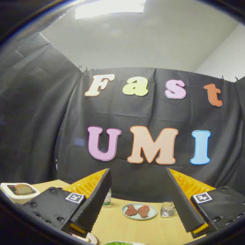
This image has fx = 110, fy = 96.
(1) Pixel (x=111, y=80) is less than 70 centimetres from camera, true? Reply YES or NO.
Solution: NO
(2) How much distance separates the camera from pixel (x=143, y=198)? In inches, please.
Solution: 25.3 inches
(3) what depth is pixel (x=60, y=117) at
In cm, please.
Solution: 99.7 centimetres
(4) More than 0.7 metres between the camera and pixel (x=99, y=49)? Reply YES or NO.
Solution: YES
